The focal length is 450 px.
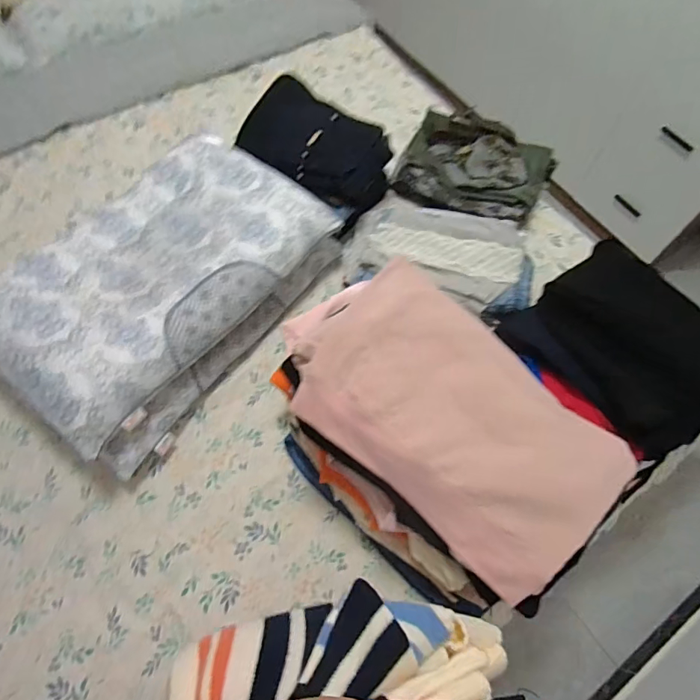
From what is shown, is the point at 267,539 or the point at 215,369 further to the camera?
the point at 215,369

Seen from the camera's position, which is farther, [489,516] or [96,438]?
[96,438]

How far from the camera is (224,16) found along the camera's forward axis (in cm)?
151.8

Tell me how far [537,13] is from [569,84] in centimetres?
24.8

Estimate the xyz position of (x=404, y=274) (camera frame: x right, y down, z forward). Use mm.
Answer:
(88, -113, 717)

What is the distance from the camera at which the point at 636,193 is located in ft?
5.148

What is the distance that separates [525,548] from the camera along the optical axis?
1.865 ft

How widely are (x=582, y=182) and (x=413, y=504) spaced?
156.8 centimetres

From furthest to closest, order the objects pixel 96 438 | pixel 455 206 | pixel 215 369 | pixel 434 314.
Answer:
pixel 455 206, pixel 215 369, pixel 96 438, pixel 434 314

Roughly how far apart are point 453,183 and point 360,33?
0.745 metres

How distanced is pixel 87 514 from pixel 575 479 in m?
0.838

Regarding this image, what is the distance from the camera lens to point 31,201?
118.8cm

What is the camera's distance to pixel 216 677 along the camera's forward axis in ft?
1.237

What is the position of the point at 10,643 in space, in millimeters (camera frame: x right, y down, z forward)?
(-559, 489, 734)

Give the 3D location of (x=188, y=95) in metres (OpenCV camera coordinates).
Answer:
(-0.453, -0.714, 1.386)

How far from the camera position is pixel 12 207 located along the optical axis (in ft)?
3.894

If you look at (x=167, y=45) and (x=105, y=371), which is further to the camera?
(x=167, y=45)

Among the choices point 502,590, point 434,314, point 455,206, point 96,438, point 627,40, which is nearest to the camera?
point 502,590

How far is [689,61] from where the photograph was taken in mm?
1289

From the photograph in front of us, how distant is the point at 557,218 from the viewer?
3.811 feet

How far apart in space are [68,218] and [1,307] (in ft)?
1.269

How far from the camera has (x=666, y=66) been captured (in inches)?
52.85

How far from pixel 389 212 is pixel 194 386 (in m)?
0.576
